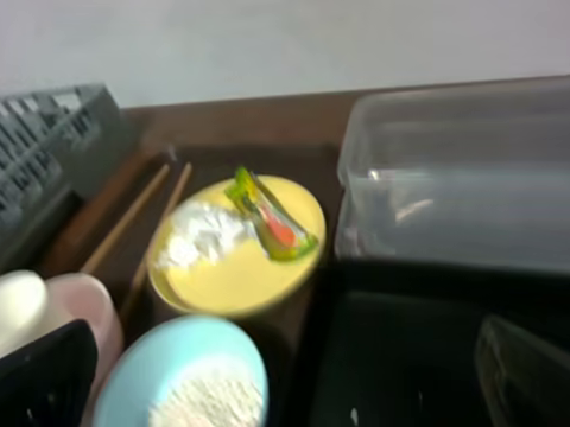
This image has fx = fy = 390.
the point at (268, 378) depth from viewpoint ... 11.8 inches
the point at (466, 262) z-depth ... 12.7 inches
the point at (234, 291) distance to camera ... 14.4 inches
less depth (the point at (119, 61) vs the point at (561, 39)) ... the point at (561, 39)
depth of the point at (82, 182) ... 21.6 inches
